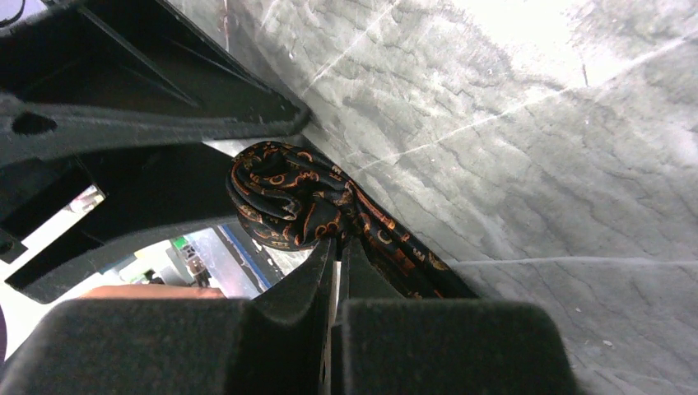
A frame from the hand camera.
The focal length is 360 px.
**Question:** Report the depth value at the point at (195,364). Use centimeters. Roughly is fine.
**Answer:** That's 3 cm.

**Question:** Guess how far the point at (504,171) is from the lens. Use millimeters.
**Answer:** I'd say 87 mm.

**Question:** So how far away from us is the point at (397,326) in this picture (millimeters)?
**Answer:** It's about 32 mm away.

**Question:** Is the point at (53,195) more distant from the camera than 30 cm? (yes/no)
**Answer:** No.

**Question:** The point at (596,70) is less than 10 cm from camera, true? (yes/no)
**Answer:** Yes.

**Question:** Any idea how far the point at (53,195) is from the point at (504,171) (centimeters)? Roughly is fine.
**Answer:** I'd say 18 cm.

